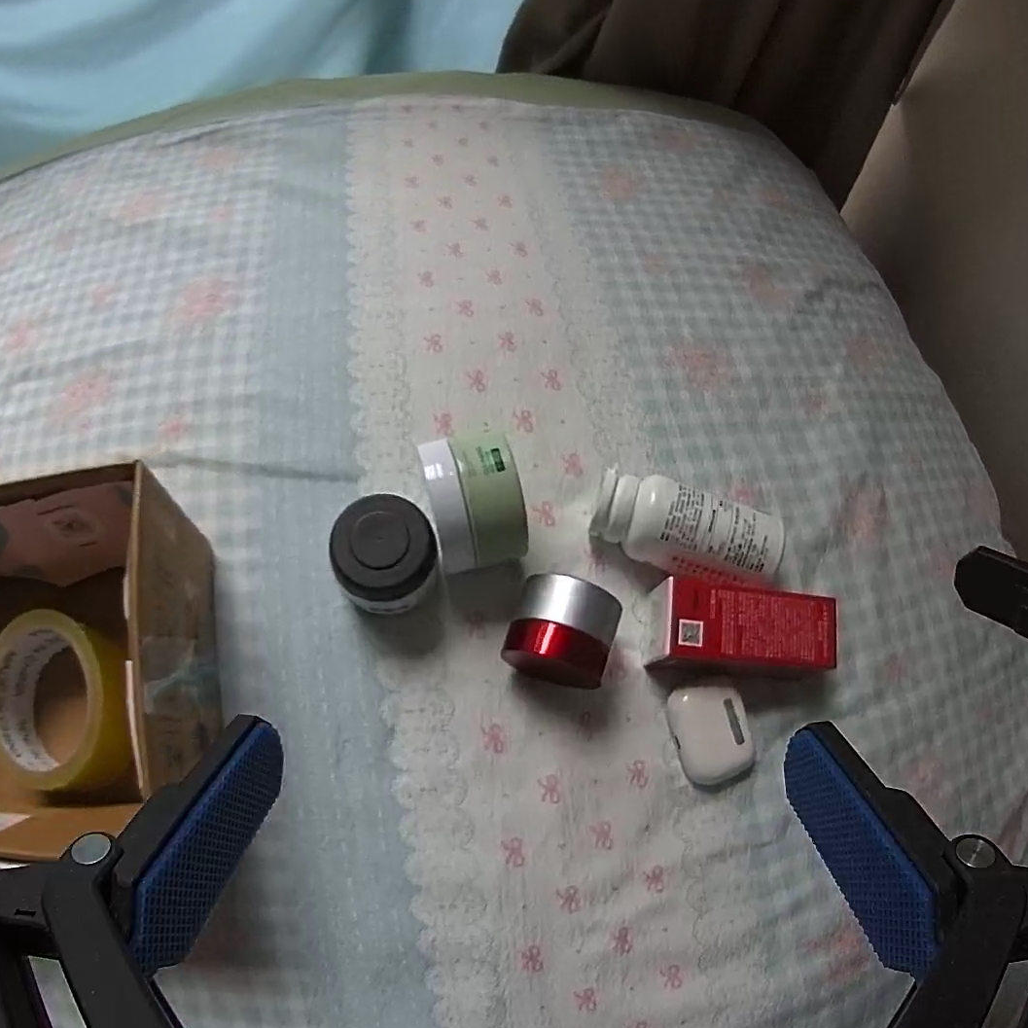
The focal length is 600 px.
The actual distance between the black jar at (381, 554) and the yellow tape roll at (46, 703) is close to 9 inches.
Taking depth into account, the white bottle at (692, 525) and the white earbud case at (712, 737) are 4 inches apart.
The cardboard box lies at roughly 9 inches from the camera.
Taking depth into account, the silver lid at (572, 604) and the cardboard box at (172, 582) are 7 inches apart.
